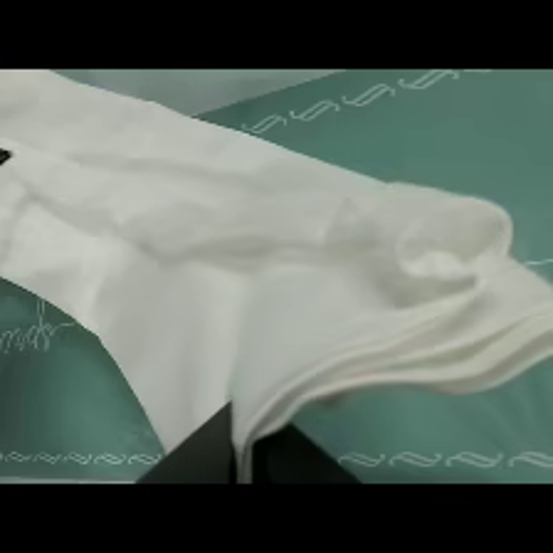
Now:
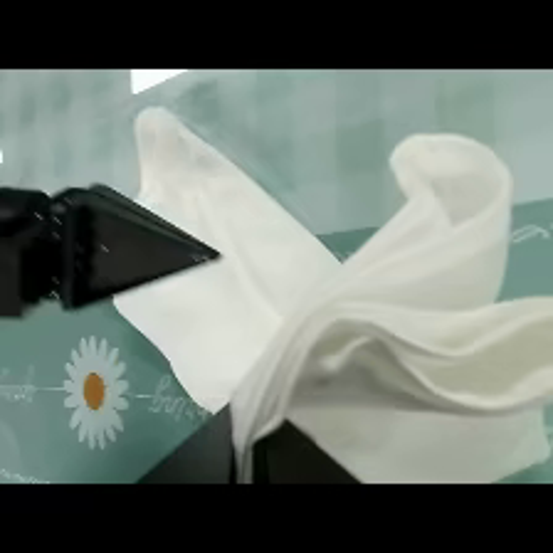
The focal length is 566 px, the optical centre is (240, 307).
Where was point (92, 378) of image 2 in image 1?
out of view
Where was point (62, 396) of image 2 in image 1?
out of view
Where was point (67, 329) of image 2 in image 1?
out of view
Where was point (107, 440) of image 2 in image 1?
out of view
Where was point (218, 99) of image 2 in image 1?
out of view
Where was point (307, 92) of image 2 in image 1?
out of view
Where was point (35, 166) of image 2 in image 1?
out of view
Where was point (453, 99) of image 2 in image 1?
out of view
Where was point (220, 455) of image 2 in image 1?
on the gripper
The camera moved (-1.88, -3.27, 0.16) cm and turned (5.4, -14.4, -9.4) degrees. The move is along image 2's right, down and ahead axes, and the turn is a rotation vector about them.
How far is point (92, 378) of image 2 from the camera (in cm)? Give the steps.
Same point in image 1: out of view, so can't triangulate
Depth ≈ 63.4 cm
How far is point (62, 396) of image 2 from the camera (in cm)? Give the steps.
Same point in image 1: out of view, so can't triangulate
Depth ≈ 66.9 cm
